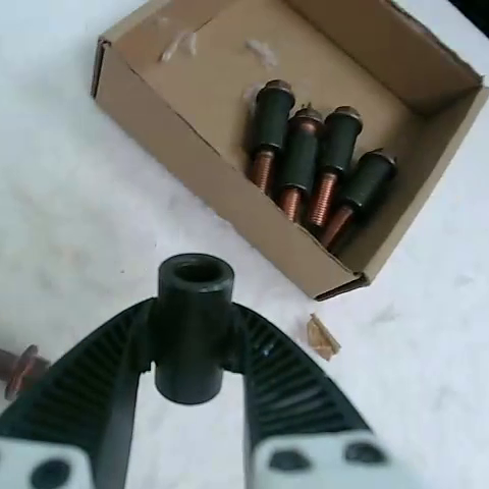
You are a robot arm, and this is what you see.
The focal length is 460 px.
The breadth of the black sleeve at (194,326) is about 2cm.
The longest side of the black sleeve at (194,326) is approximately 4cm.
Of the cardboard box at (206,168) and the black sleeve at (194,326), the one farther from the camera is the cardboard box.
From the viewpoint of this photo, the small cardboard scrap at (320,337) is 23cm away.
